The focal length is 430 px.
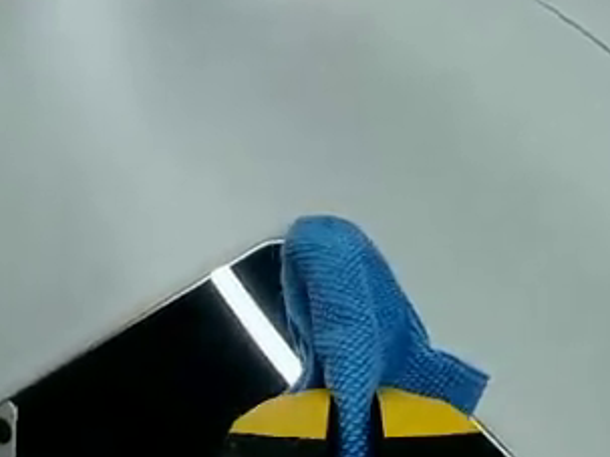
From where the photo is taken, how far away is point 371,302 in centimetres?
11.3

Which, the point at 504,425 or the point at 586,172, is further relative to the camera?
the point at 586,172

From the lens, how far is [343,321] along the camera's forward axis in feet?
0.36

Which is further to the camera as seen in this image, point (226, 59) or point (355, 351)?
point (226, 59)

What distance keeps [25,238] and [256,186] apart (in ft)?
0.35

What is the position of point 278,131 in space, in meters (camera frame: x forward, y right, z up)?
(0.195, -0.012, 0.045)

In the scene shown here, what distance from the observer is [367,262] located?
121 mm

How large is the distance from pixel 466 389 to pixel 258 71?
0.19 m

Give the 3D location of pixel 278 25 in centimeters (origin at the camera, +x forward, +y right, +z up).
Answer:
(25.0, -1.8, 13.0)

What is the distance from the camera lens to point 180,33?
24.1cm

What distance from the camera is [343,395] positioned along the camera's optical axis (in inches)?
3.87

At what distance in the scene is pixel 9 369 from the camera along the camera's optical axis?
125 millimetres

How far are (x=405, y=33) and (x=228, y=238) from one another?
0.19m

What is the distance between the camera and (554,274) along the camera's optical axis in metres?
0.16

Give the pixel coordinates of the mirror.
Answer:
[135,397]

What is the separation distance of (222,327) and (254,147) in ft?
0.28

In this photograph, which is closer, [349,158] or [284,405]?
[284,405]

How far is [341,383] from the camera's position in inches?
3.94

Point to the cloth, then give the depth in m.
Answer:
(359, 337), 0.106 m
